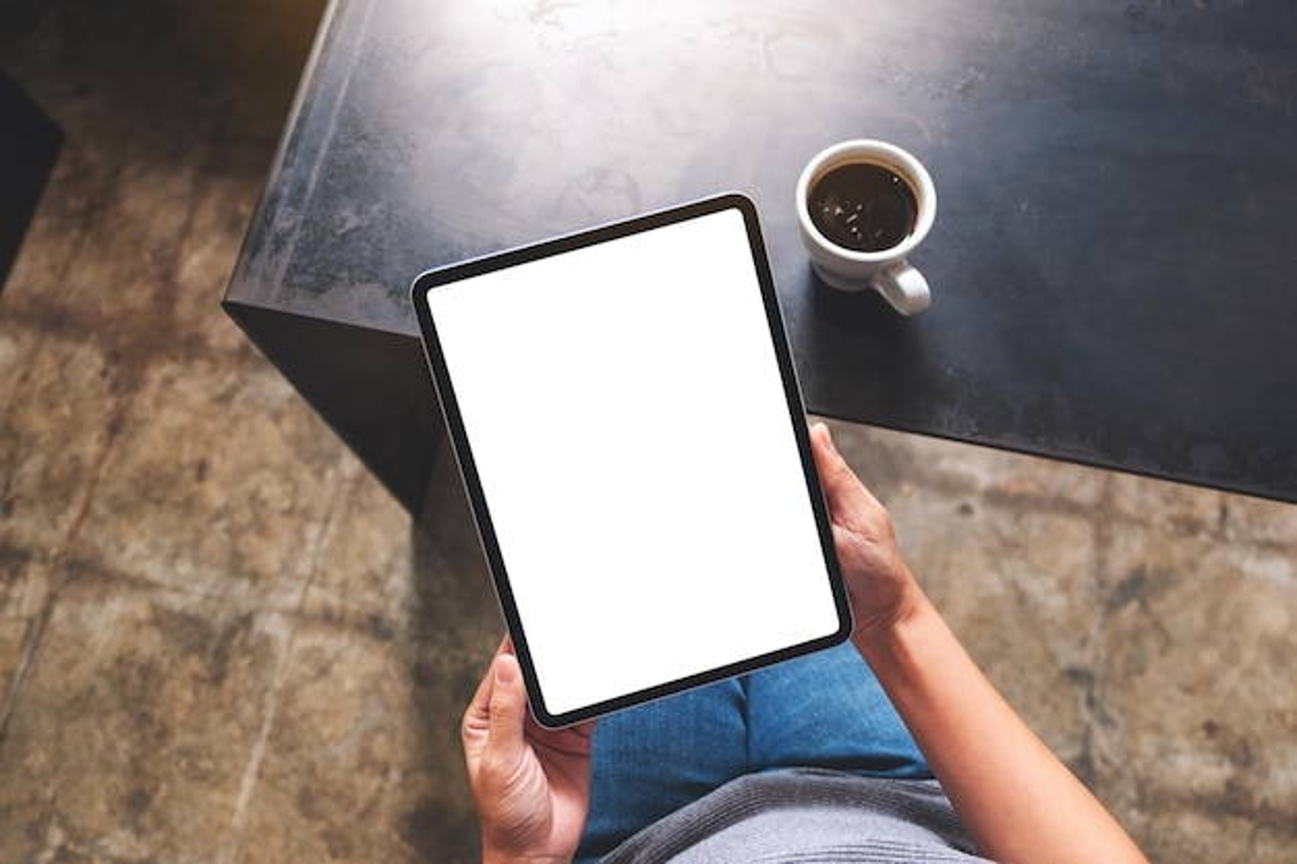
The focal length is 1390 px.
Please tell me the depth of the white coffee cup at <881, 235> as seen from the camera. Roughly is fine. Approximately 77 cm
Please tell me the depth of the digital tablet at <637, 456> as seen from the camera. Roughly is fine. Approximately 75 cm
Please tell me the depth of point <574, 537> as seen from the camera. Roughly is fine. Approximately 75 cm
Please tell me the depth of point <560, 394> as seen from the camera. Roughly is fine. Approximately 74 cm
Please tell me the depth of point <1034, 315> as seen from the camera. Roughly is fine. Approximately 82 cm
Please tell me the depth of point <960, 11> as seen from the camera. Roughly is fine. Approximately 86 cm
